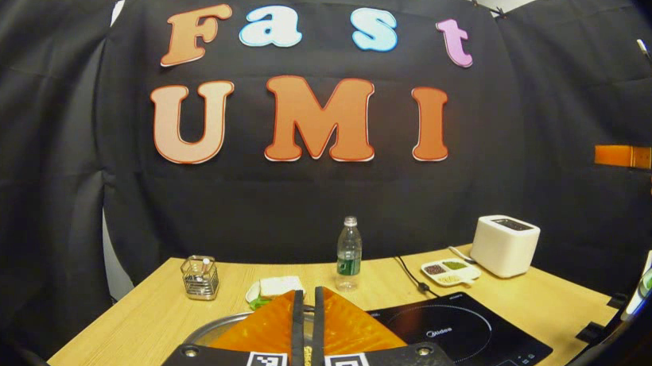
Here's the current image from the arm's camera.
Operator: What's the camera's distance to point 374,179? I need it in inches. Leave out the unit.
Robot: 32.9
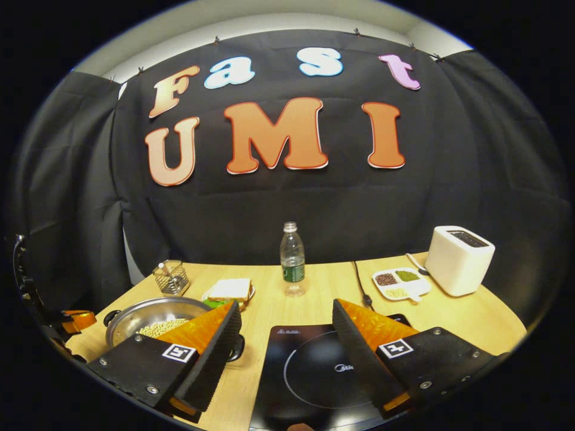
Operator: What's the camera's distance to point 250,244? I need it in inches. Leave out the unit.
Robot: 29.5
